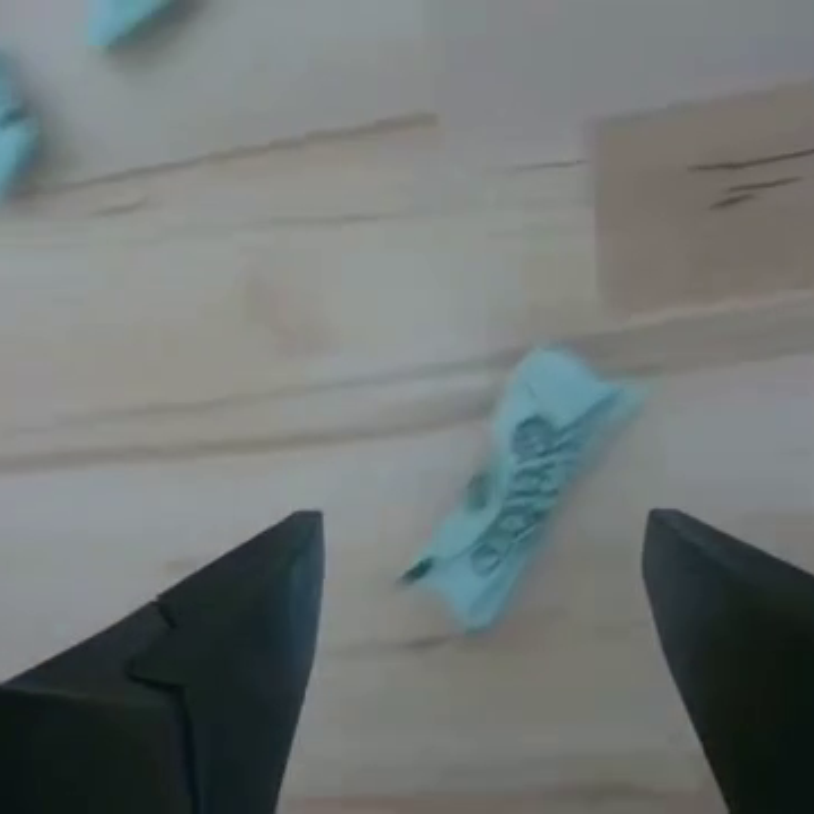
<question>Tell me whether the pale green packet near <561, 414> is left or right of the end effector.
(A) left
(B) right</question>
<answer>B</answer>
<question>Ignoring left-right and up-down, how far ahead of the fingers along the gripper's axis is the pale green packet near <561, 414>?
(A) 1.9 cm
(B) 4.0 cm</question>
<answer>B</answer>
